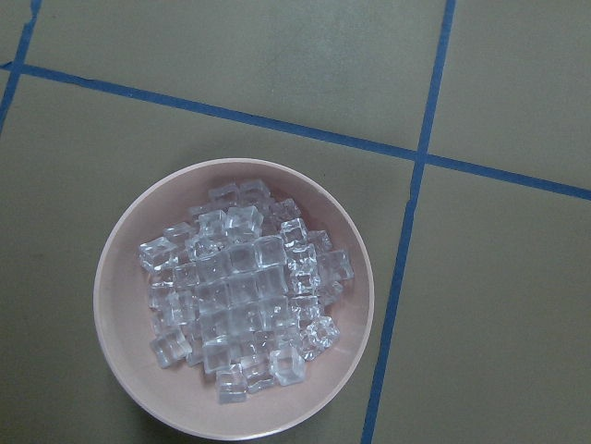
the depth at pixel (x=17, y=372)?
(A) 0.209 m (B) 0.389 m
(B)
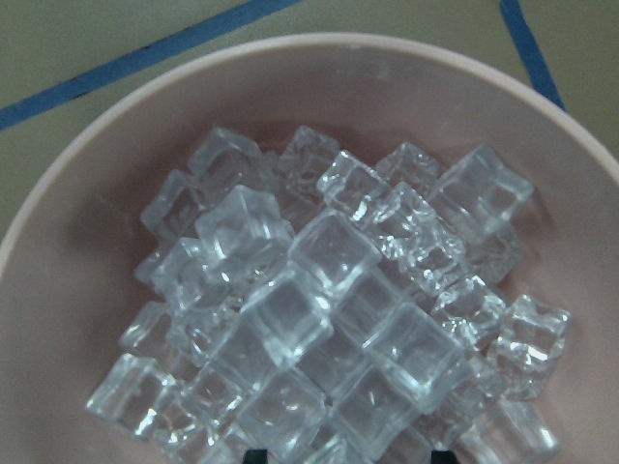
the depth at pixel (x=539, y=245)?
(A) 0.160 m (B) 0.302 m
(A)
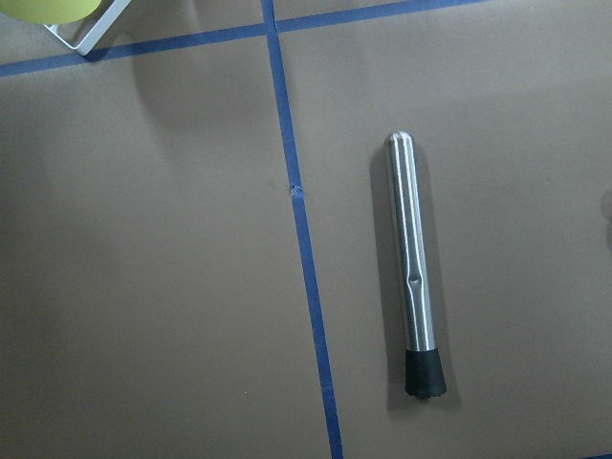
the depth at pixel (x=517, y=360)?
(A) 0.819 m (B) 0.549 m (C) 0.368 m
(C)
